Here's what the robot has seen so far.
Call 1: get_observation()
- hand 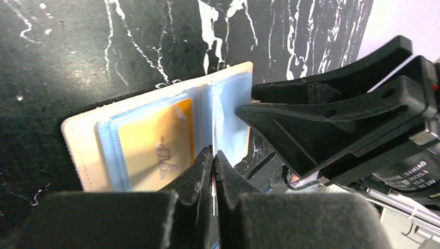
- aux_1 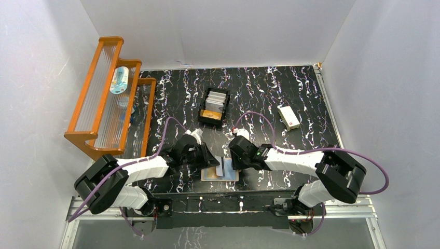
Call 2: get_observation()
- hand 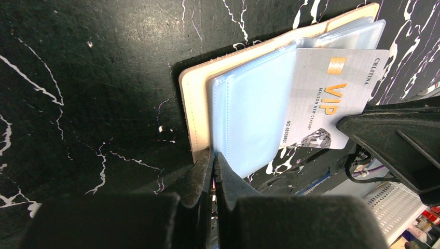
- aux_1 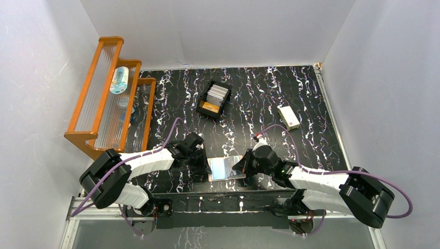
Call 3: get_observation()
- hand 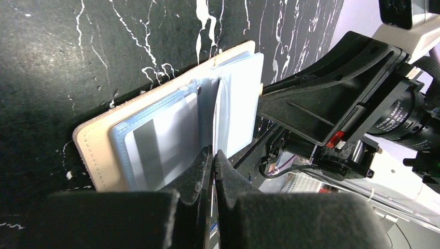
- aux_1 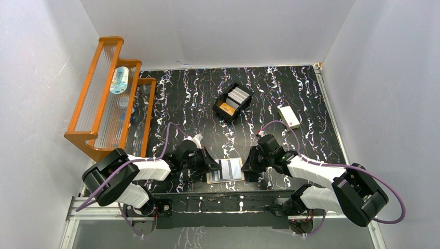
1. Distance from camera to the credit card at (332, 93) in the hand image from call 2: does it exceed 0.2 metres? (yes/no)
No
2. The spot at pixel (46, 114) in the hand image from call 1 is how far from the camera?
Along the camera's viewing axis, the spot at pixel (46, 114) in the hand image from call 1 is 0.099 metres out.
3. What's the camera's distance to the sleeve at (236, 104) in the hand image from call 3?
The sleeve at (236, 104) in the hand image from call 3 has a depth from the camera of 0.185 metres.
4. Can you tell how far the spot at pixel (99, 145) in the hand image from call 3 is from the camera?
The camera sees the spot at pixel (99, 145) in the hand image from call 3 at a depth of 0.100 metres.
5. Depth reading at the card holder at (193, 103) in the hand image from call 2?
The camera's distance to the card holder at (193, 103) in the hand image from call 2 comes out to 0.115 metres.
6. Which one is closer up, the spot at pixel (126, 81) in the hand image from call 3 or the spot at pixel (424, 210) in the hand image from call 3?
Between the spot at pixel (126, 81) in the hand image from call 3 and the spot at pixel (424, 210) in the hand image from call 3, the one more in the foreground is the spot at pixel (126, 81) in the hand image from call 3.
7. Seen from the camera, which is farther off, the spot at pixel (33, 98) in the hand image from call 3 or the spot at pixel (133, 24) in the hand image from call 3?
Of the spot at pixel (33, 98) in the hand image from call 3 and the spot at pixel (133, 24) in the hand image from call 3, the more remote from the camera is the spot at pixel (133, 24) in the hand image from call 3.
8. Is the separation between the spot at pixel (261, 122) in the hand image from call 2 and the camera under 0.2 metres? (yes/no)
Yes
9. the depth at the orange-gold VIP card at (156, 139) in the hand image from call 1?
The orange-gold VIP card at (156, 139) in the hand image from call 1 lies at roughly 0.145 metres from the camera.
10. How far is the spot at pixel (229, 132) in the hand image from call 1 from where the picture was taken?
Along the camera's viewing axis, the spot at pixel (229, 132) in the hand image from call 1 is 0.206 metres out.
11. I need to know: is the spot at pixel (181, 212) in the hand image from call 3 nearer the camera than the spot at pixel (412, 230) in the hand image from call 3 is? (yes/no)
Yes
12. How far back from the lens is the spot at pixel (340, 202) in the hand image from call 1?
The distance from the camera to the spot at pixel (340, 202) in the hand image from call 1 is 0.032 metres.
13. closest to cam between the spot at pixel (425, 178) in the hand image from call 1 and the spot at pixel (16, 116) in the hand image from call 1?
Of the spot at pixel (425, 178) in the hand image from call 1 and the spot at pixel (16, 116) in the hand image from call 1, the shallower in depth is the spot at pixel (16, 116) in the hand image from call 1.
